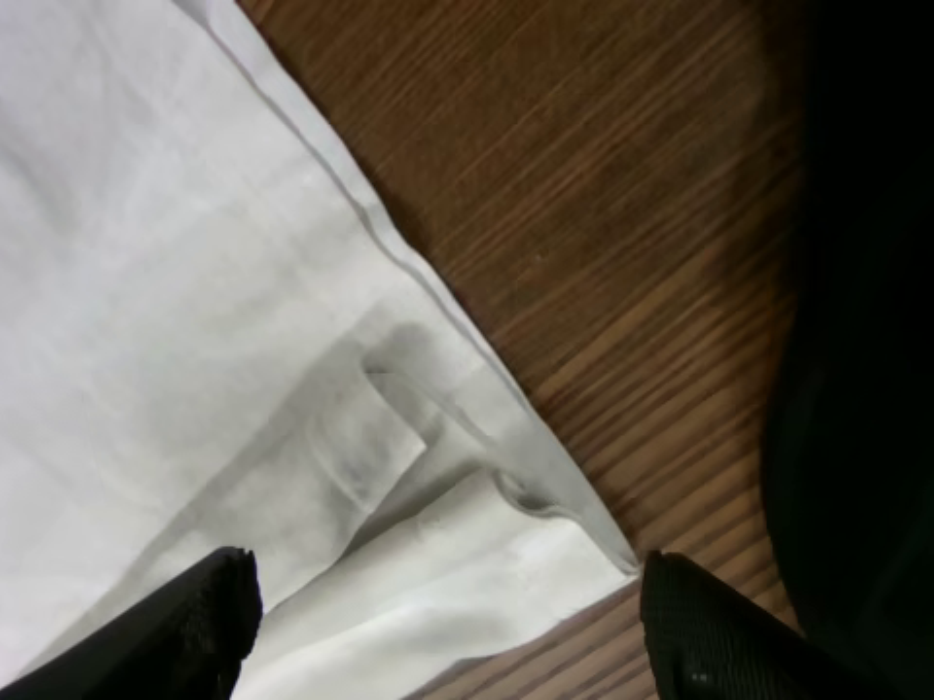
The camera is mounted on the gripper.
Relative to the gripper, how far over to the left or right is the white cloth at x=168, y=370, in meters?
0.086 m left
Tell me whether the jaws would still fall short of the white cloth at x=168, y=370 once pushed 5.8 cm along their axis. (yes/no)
Yes
